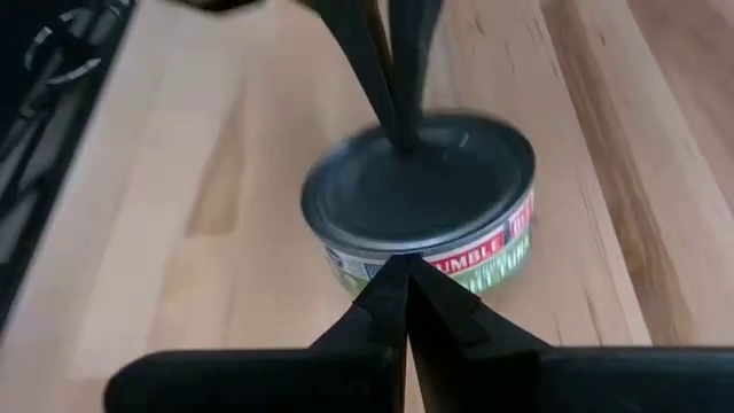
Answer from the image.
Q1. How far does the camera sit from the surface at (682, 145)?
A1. About 16.6 centimeters from the camera.

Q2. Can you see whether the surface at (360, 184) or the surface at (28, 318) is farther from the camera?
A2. The surface at (28, 318) is deeper.

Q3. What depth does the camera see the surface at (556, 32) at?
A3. Looks like 21.1 centimeters.

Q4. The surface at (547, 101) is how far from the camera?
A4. Somewhere near 19.2 centimeters.

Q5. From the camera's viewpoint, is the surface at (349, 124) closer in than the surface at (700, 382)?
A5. No.

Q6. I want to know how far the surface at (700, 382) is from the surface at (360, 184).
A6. Best guess: 11.1 centimeters.

